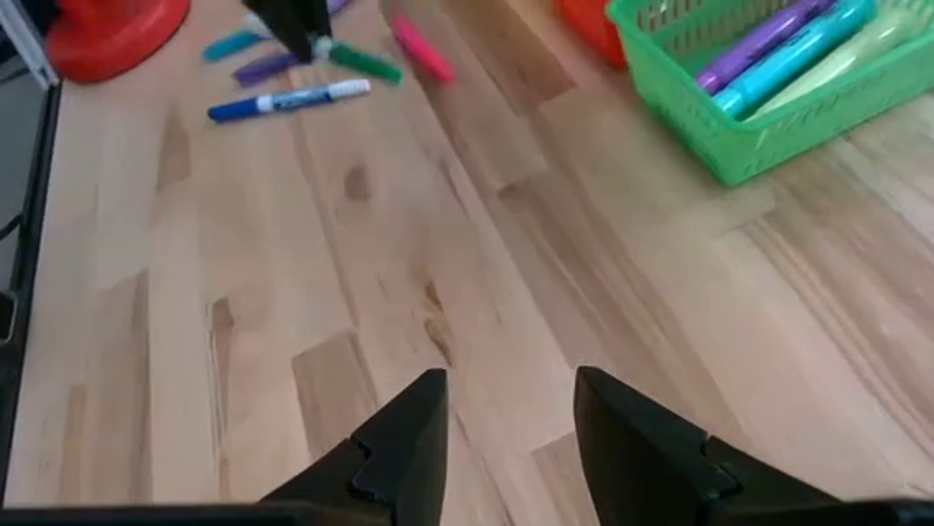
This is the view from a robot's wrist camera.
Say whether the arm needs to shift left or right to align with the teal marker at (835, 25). Right.
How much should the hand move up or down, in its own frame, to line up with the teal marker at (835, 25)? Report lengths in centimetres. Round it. Up: 9 centimetres.
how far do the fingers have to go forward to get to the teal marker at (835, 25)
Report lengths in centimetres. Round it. 21 centimetres.
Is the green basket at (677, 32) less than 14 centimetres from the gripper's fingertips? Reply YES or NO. NO.
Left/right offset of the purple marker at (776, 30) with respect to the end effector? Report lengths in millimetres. Right: 157 millimetres.
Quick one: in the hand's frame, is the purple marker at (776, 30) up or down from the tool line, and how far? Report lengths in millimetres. Up: 90 millimetres.
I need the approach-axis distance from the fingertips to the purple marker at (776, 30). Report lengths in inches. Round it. 9 inches.
